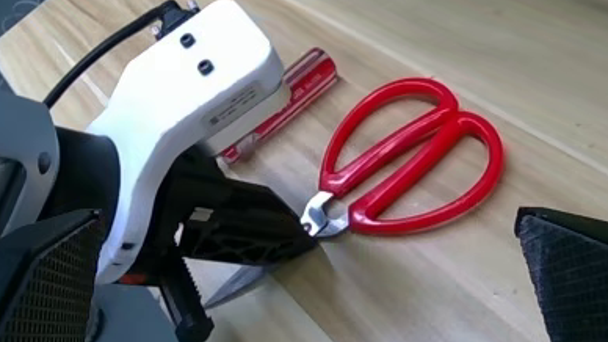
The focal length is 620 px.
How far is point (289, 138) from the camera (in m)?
0.351
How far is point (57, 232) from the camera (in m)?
0.087
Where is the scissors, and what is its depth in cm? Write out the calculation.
Location: (445, 124)
Edges: (324, 159), (504, 152)
Size in pixels = sqrt((504 - 324)**2 + (159 - 152)**2) = 180 px
Real size ~ 8.8 cm
Depth = focal length * real size / size in pixels = 620 * 8.8 / 180 = 30.3 cm
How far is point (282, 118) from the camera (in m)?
0.354
